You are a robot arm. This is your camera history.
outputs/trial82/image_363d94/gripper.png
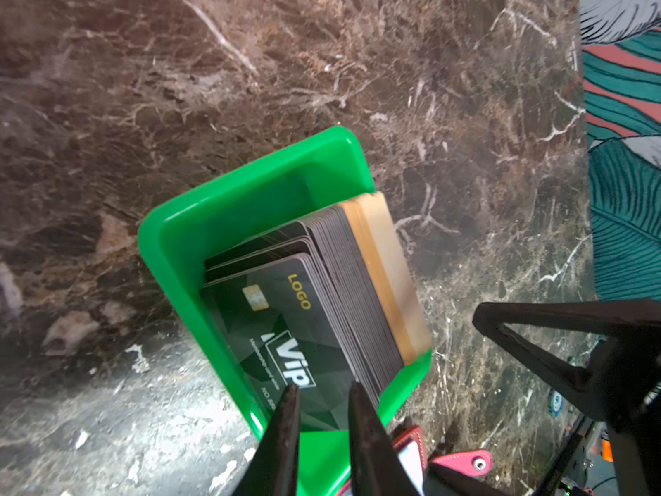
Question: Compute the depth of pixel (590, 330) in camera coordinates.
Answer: about 14.2 cm

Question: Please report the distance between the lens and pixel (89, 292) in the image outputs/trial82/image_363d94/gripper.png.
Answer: about 10.5 cm

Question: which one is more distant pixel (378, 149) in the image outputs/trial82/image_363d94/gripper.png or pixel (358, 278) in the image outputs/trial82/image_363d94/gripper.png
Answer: pixel (378, 149) in the image outputs/trial82/image_363d94/gripper.png

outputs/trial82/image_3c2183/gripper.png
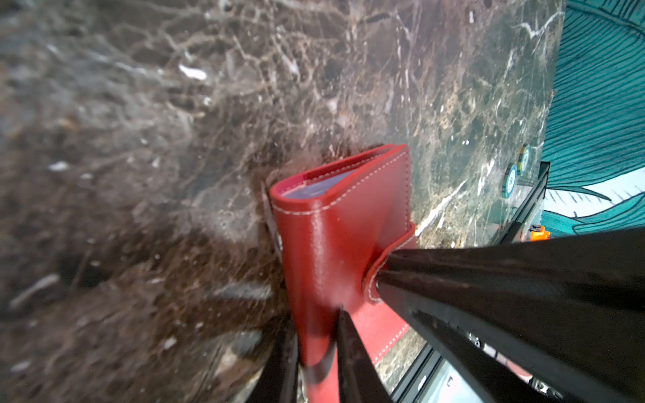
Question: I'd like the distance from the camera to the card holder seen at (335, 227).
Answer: about 7.3 cm

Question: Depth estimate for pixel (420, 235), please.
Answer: about 15.7 cm

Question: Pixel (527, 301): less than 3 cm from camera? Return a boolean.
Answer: false

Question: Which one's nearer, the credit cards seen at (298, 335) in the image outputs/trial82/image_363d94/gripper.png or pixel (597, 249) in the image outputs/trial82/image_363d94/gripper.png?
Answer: the credit cards seen at (298, 335) in the image outputs/trial82/image_363d94/gripper.png

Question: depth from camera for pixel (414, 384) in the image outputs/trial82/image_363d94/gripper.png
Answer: about 15.3 cm

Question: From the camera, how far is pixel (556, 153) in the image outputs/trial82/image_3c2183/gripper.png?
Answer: about 42.6 cm

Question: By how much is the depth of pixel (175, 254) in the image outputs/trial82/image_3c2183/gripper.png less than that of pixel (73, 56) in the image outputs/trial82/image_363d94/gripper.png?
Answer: 3.5 cm

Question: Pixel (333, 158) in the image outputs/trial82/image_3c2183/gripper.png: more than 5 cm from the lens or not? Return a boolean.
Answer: true

